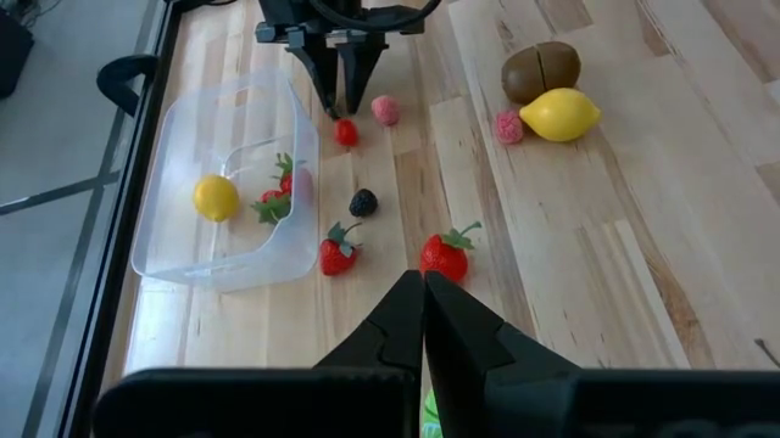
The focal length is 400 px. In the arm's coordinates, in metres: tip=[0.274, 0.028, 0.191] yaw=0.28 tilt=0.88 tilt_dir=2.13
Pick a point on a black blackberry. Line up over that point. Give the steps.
Black blackberry: at (363, 205)
Spot straight below the gripper: (496, 374)
Gap right in the picture ≈ -0.096 m
Gap up in the picture ≈ 0.142 m
Picture right, in the arm's axes = (cos(yaw), sin(yaw)) = (cos(0.28), sin(0.28)) = (0.961, 0.276)
Picture up, in the arm's axes = (-sin(yaw), cos(yaw)) = (-0.276, 0.961)
Move = gap right × picture right + gap up × picture up = -0.096 × (0.961, 0.276) + 0.142 × (-0.276, 0.961) = (-0.131, 0.110) m
New position = tip + move = (0.274, 0.028) + (-0.131, 0.110) = (0.143, 0.138) m
Distance to move = √((-0.131)² + 0.110²) = 0.171 m
Lined up to begin with (within 0.02 m)? 0.171 ≥ 0.02, so no
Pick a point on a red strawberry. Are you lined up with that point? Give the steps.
Red strawberry: at (345, 132)
Spot straight below the gripper: (496, 374)
Gap right in the picture ≈ -0.120 m
Gap up in the picture ≈ 0.231 m
Picture right, in the arm's axes = (cos(yaw), sin(yaw)) = (cos(0.28), sin(0.28)) = (0.961, 0.276)
Picture up, in the arm's axes = (-sin(yaw), cos(yaw)) = (-0.276, 0.961)
Move = gap right × picture right + gap up × picture up = -0.120 × (0.961, 0.276) + 0.231 × (-0.276, 0.961) = (-0.179, 0.189) m
New position = tip + move = (0.274, 0.028) + (-0.179, 0.189) = (0.095, 0.217) m
Distance to move = √((-0.179)² + 0.189²) = 0.260 m
Lined up (within 0.02 m)? 0.260 ≥ 0.02, so no
